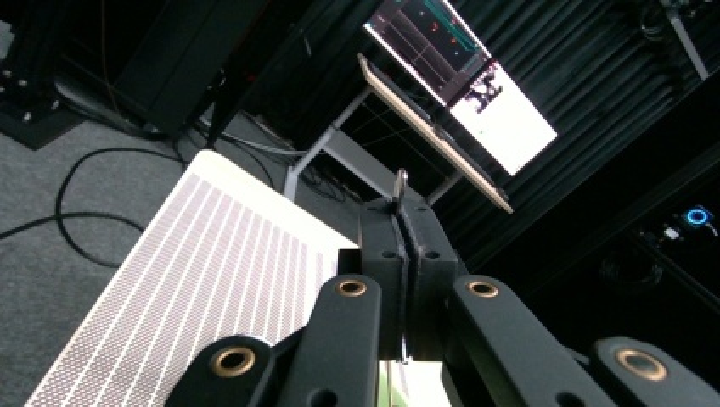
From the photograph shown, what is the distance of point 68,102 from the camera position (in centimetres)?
128.4

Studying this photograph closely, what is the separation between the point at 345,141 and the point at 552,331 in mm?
1388

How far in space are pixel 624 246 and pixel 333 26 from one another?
5.962ft

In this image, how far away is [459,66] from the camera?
6.221 feet

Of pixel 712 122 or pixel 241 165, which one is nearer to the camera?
pixel 712 122

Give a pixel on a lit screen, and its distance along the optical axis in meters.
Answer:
(476, 94), 1.965 meters

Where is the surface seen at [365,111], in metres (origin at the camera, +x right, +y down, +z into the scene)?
(0.036, -0.552, 2.190)

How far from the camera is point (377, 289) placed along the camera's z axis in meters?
0.071

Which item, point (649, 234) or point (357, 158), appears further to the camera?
point (357, 158)

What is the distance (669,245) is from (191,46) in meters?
1.979

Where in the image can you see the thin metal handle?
(399, 180)

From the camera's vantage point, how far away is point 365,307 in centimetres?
6.5

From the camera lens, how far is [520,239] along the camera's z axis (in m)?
1.626

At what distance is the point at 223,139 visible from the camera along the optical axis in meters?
1.911

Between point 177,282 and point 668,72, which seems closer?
point 177,282

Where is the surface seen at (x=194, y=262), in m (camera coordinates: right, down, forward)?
(-0.137, 0.048, 0.304)

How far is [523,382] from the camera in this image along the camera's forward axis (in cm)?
4.8

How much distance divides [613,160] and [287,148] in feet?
5.718

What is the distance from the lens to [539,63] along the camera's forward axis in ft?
7.368
